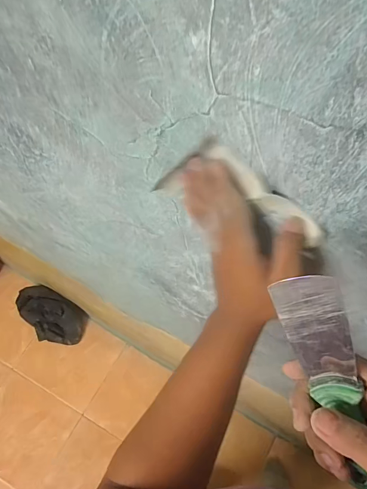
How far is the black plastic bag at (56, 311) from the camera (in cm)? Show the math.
Edges: (17, 297), (82, 338)
Actual size: about 28.4 cm
Size in the image = sqrt((82 - 17)^2 + (338 - 297)^2) = 77 px
Focal length: about 370 px
Distance from the camera = focal length * actual size / size in the image = 370 * 28.4 / 77 = 136.5 cm
